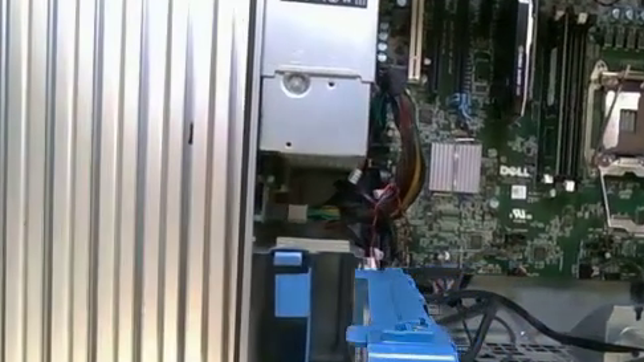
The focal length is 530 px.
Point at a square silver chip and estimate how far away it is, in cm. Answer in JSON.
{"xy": [456, 159], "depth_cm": 46.0}
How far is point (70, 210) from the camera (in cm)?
48.3
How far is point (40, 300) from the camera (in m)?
0.483
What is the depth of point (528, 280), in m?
0.485
